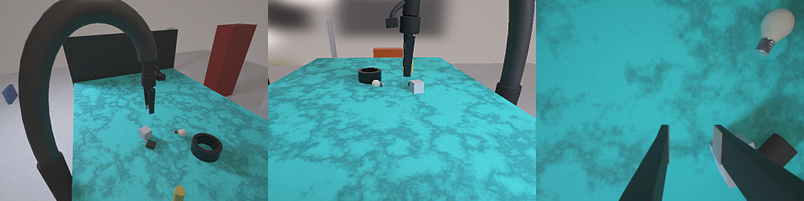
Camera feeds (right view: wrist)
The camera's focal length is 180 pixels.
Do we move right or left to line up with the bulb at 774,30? Right
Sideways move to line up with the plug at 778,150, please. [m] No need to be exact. Right 0.12m
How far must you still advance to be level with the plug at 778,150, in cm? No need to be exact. About 7cm
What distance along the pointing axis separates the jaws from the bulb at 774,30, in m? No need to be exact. About 0.07m
